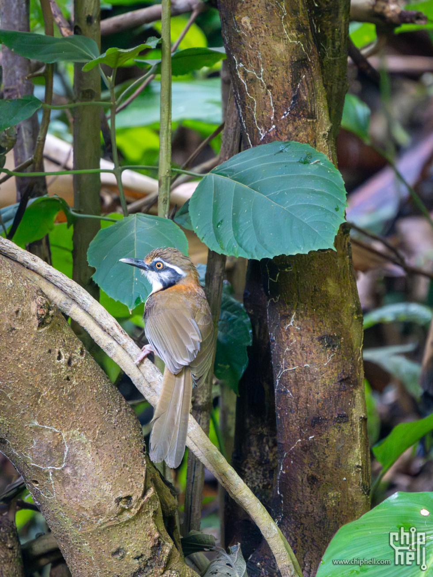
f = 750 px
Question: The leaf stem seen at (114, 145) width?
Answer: 0.5 centimetres

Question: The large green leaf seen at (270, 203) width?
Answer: 10.6 centimetres

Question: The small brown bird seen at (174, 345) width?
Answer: 7.5 centimetres

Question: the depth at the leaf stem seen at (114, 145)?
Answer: 82.2 centimetres

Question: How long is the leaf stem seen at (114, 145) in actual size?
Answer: 16.0 centimetres

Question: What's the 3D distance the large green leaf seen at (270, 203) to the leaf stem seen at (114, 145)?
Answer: 19.9 centimetres

